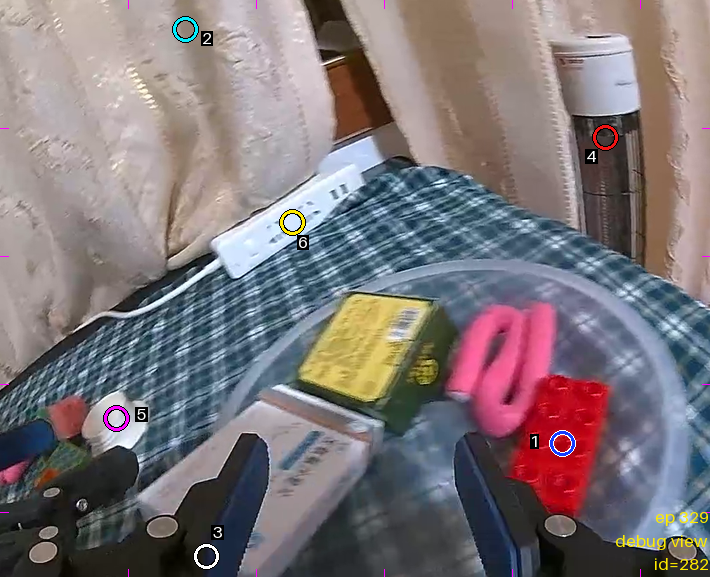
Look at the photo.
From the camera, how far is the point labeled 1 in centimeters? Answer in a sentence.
That's 14.6cm.

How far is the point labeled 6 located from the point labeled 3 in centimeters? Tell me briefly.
roughly 41.8cm

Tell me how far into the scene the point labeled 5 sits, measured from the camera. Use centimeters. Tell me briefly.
Depth: 28.6cm.

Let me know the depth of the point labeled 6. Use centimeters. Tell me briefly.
46.3cm or so.

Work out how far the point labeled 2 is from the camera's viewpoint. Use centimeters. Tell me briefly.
40.9cm, roughly.

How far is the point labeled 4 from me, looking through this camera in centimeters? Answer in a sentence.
It's about 47.5cm away.

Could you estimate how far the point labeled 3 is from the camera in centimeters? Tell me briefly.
About 6.6cm from the camera.

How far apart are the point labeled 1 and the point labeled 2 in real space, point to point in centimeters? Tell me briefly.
Approximately 52.7cm.

